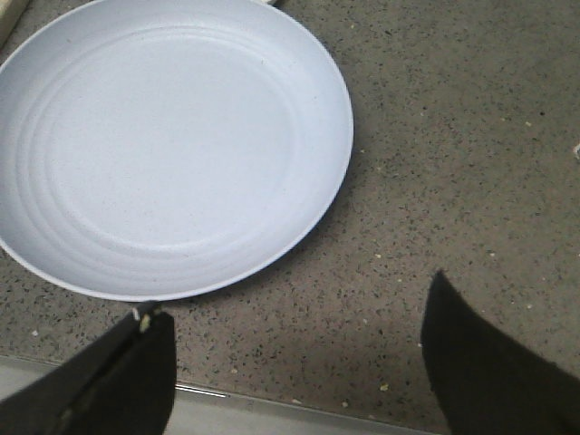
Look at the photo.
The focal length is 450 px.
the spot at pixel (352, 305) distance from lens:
10 in.
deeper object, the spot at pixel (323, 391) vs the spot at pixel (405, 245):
The spot at pixel (405, 245).
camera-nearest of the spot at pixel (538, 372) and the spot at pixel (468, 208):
The spot at pixel (538, 372).
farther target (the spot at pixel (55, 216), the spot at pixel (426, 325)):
The spot at pixel (55, 216).
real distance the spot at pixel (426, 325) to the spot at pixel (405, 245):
6 in.
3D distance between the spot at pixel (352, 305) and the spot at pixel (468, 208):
4 in.
